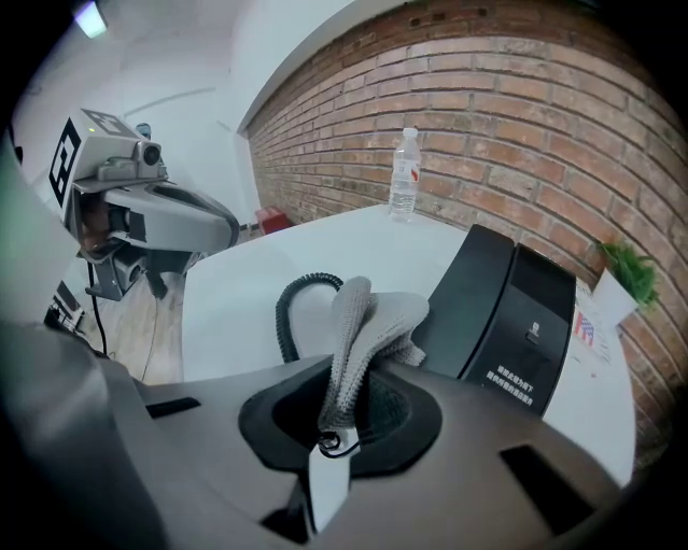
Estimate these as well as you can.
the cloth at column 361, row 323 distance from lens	10.9 centimetres.
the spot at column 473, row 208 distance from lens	33.6 centimetres.
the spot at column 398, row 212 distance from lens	39.1 centimetres.
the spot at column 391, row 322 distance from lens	10.5 centimetres.
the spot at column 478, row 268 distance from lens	11.3 centimetres.
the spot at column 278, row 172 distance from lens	121.1 centimetres.
